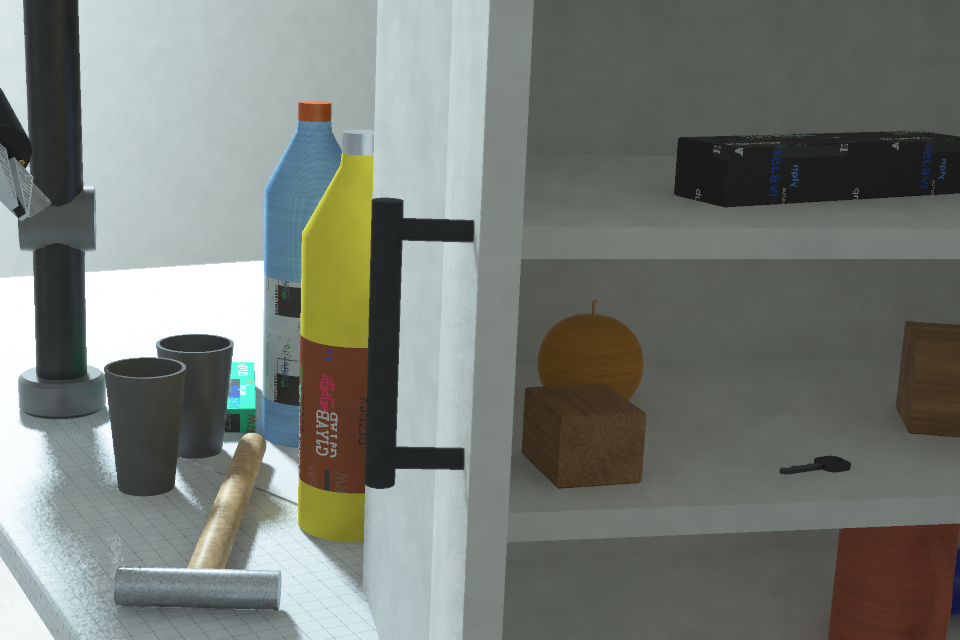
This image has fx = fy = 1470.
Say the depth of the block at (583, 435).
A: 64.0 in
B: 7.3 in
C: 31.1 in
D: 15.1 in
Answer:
C: 31.1 in
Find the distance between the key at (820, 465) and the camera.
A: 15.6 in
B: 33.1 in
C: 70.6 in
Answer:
B: 33.1 in
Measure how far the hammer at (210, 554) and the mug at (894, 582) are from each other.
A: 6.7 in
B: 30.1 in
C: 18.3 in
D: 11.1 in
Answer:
C: 18.3 in
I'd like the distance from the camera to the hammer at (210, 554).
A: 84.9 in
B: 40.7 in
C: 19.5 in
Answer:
B: 40.7 in
